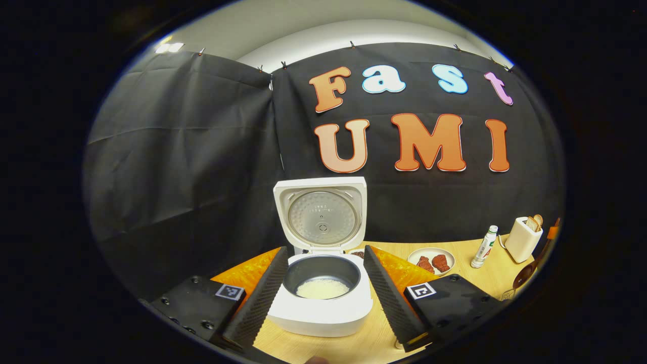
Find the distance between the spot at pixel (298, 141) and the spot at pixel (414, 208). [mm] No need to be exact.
843 mm
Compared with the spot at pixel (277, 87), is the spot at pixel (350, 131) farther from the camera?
no
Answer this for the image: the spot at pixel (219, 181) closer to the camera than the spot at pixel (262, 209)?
yes
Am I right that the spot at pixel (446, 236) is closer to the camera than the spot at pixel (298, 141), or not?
yes
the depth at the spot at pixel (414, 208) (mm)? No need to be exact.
721 mm
